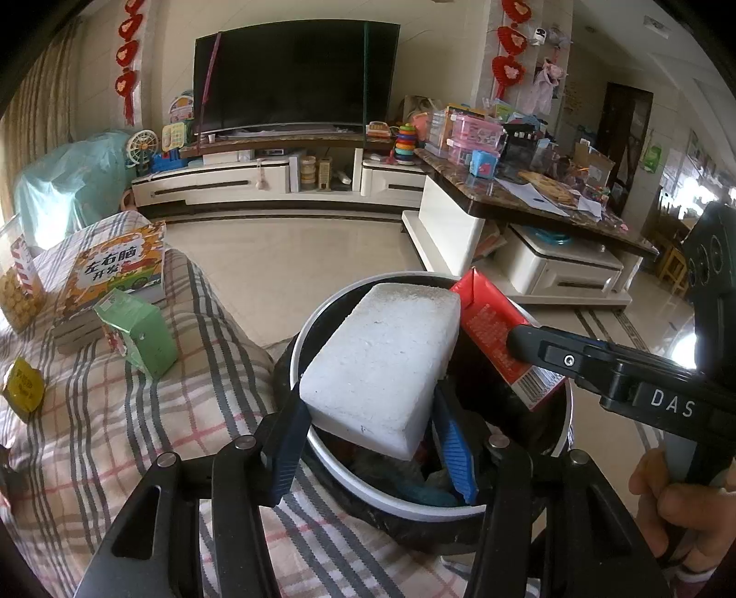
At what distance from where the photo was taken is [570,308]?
1.101 meters

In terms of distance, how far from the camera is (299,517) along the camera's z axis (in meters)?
0.122

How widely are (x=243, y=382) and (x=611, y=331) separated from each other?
59.58 inches

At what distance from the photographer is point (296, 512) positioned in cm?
12.3

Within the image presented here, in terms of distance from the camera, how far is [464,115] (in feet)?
2.609

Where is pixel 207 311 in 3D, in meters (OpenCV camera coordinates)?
(-0.155, -0.004, 0.235)

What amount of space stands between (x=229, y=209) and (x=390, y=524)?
1768 mm

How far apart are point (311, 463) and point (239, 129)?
1834mm

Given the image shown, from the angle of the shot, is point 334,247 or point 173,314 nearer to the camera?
point 173,314

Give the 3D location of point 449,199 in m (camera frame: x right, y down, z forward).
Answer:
(0.288, -0.436, 0.974)

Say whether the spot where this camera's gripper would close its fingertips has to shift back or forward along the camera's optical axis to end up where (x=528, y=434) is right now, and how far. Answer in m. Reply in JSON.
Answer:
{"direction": "forward", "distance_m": 0.057}

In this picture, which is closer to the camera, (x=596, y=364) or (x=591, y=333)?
(x=596, y=364)

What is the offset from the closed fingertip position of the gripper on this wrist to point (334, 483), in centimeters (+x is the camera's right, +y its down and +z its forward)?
(-2.1, 6.0, 0.9)

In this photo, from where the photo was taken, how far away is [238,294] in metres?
1.038

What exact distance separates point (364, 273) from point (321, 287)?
0.202 m

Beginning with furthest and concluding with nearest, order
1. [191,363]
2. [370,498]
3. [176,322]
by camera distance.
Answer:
[176,322]
[191,363]
[370,498]

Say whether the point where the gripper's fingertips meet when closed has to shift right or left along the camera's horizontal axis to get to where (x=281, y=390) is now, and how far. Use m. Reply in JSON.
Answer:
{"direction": "left", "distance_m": 0.062}

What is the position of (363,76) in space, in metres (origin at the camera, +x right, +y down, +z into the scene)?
(-0.048, -1.292, 1.126)

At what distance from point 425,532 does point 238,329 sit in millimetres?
223

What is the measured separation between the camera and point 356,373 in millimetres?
103

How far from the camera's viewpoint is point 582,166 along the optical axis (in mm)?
1097

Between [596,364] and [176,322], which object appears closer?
[596,364]

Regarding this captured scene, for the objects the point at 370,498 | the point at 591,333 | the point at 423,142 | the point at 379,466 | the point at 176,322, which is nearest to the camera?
the point at 370,498

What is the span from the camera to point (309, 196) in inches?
58.18

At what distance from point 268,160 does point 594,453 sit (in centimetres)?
198.6

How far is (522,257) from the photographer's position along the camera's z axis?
3.050ft

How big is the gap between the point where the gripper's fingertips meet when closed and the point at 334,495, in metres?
0.068
